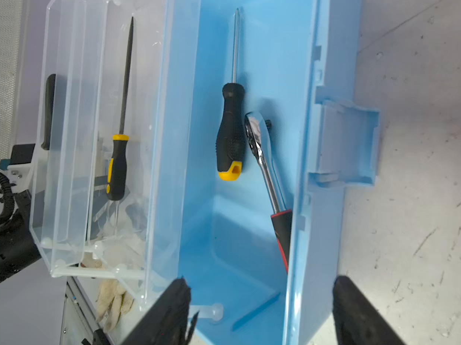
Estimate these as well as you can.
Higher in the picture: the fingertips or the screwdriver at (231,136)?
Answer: In the picture, the screwdriver at (231,136) appears higher than the fingertips.
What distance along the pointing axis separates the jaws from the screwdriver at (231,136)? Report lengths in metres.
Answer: Around 0.144 m forward.
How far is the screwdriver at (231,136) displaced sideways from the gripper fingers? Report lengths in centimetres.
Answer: Maybe 2.6 cm left.
